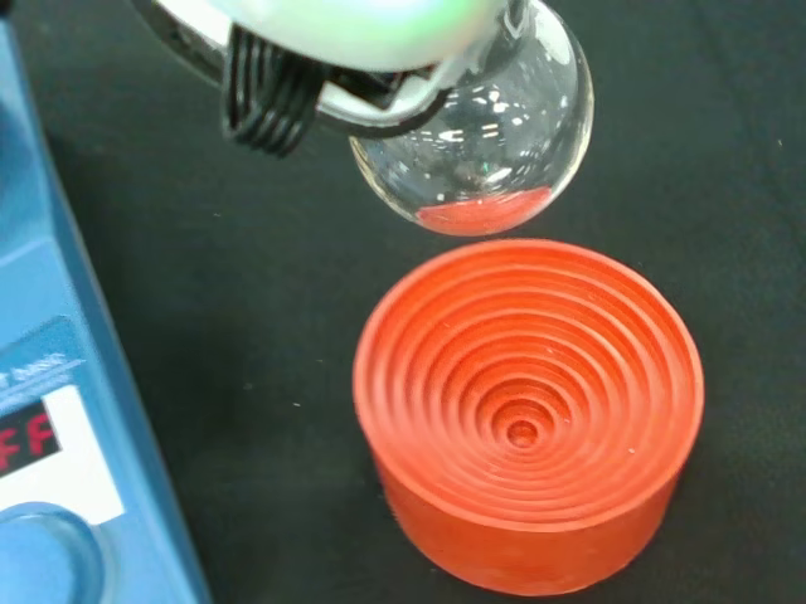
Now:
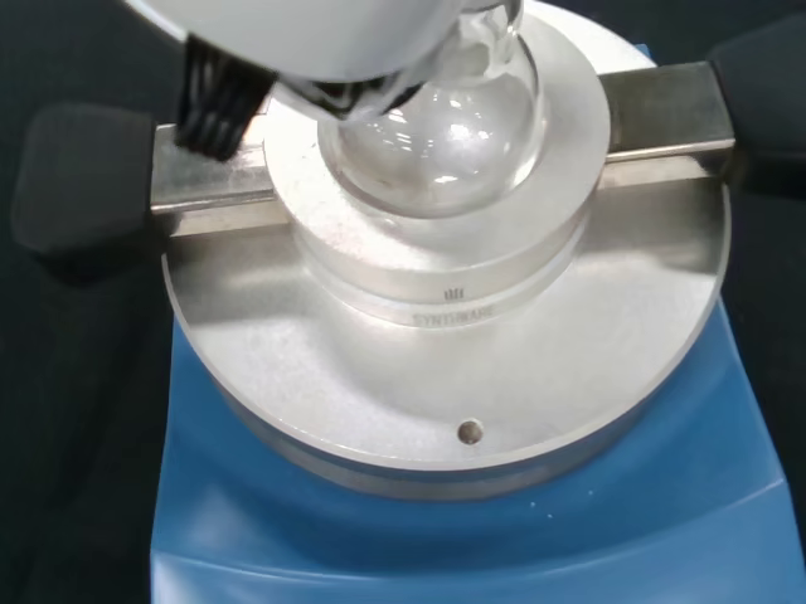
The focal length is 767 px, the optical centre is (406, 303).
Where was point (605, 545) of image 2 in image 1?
out of view
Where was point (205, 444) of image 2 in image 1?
out of view
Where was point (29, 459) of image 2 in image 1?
out of view
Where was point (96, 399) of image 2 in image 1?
out of view
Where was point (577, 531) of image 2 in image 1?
out of view
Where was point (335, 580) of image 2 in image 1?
out of view
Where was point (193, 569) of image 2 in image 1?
out of view
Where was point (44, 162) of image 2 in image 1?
out of view
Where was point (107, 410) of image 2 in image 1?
out of view
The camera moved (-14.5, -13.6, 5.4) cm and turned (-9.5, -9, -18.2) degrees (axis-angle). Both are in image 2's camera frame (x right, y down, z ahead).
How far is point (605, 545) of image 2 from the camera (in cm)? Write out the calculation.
Match in image 1: out of view, so can't triangulate
Estimated depth ≈ 19.1 cm
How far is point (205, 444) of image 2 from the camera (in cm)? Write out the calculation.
Match in image 1: out of view, so can't triangulate
Estimated depth ≈ 21.0 cm
